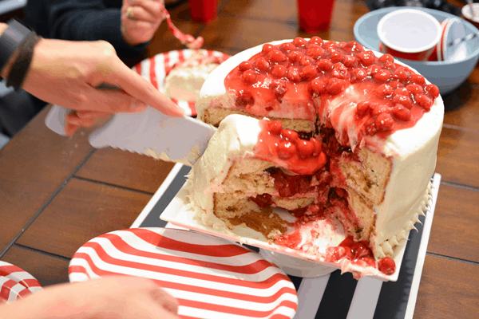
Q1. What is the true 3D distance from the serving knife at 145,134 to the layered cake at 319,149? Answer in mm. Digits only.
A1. 169

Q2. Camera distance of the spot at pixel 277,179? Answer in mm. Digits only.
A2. 562

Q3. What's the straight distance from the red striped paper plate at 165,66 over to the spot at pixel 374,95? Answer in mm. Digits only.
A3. 380

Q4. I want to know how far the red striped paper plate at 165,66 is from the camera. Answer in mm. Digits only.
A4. 816

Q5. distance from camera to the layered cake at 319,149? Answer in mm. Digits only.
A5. 537

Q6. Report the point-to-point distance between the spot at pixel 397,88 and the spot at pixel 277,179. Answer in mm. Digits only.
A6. 143

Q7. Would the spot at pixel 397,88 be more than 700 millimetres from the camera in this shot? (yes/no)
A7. No.

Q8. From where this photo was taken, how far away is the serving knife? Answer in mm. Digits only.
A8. 552

